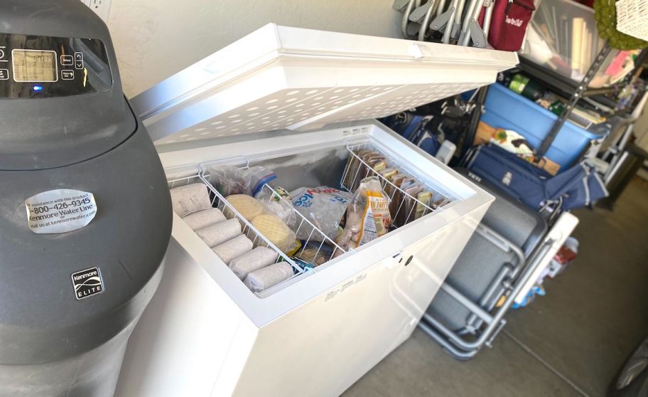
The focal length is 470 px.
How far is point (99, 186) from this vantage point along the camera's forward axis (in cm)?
66

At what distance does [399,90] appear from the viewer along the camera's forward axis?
4.23ft

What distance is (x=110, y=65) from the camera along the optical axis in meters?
0.72

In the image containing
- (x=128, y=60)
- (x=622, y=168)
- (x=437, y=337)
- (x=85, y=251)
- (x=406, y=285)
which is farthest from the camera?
(x=622, y=168)

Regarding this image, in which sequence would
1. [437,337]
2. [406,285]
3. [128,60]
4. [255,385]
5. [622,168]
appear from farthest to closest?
1. [622,168]
2. [437,337]
3. [406,285]
4. [128,60]
5. [255,385]

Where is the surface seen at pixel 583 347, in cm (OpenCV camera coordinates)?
(152, 87, 274)

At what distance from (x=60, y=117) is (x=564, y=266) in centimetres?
337

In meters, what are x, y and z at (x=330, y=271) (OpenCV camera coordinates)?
(0.02, 0.16, 1.06)

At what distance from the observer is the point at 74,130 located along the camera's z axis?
67cm

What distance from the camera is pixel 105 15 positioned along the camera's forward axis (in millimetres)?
1094

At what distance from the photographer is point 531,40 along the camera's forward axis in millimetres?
2271

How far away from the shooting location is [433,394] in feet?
6.91

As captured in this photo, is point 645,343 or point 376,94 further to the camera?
point 645,343

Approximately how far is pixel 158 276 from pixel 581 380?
2.53 meters

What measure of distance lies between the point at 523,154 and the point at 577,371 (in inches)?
48.2

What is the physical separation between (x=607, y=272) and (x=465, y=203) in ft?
8.71

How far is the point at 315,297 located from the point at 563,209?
1.68 m

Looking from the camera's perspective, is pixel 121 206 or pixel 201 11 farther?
pixel 201 11

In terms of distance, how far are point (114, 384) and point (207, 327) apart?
0.20 metres

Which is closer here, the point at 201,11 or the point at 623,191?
the point at 201,11

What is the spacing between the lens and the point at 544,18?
2254mm

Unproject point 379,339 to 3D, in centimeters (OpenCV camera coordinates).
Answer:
(20, 52, 174)

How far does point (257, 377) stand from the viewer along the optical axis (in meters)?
1.01
